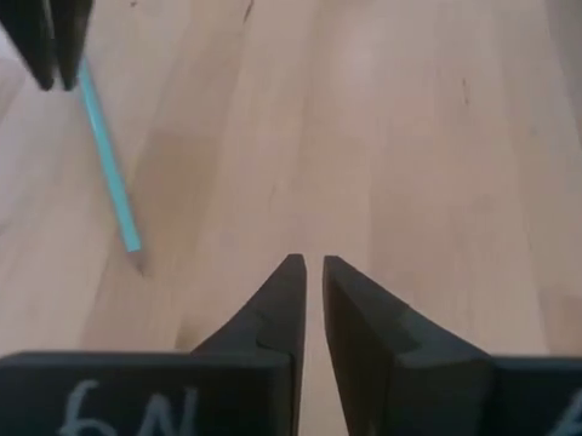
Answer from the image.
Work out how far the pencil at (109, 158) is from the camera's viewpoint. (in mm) 227 millimeters.
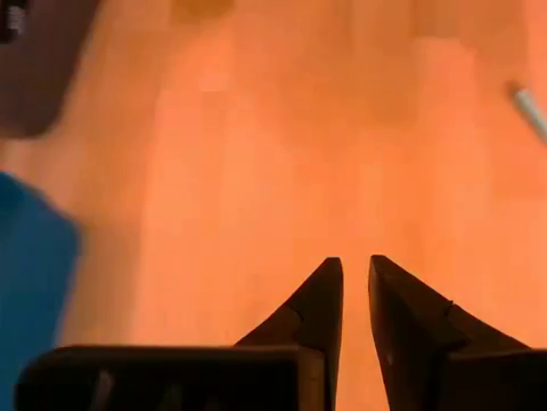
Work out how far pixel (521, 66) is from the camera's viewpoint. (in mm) 272 millimeters.
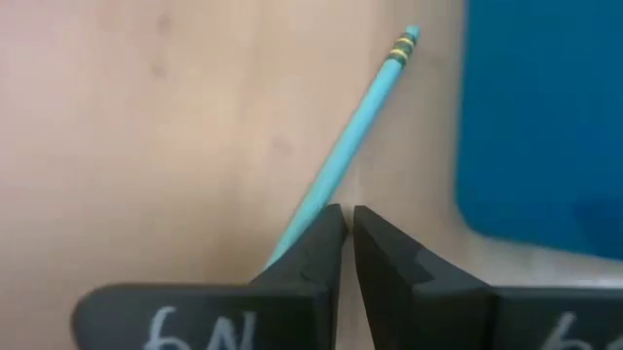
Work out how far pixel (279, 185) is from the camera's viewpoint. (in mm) 92 millimeters.
